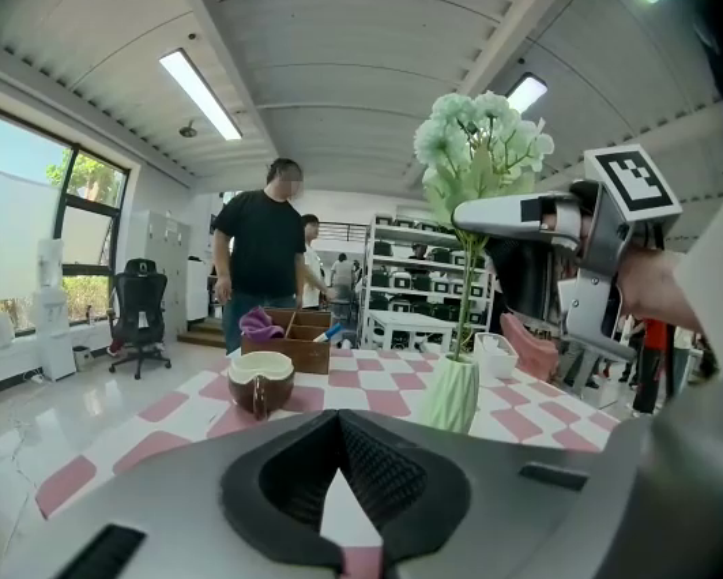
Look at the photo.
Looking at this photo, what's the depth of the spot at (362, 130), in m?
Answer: 2.205 metres.
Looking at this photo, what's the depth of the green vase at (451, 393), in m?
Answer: 0.166 metres.
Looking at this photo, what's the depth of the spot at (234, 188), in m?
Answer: 2.970 metres.
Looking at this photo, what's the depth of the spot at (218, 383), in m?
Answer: 0.283 metres.
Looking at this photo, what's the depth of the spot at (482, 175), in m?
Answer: 0.168 metres.
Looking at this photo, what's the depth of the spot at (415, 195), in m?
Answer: 3.330 metres.
